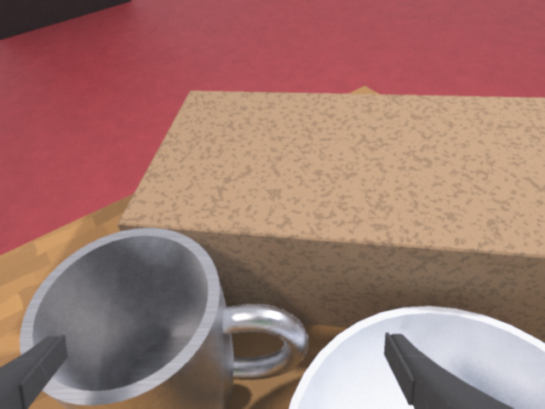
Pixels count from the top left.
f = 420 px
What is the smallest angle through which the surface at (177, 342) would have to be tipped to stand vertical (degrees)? 90°
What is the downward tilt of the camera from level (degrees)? 46°
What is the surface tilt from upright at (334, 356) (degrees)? 10°
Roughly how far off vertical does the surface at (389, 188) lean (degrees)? 90°
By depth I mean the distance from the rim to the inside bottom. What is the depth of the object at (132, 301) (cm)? 7.6 cm
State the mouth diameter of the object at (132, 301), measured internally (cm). 6.2 cm
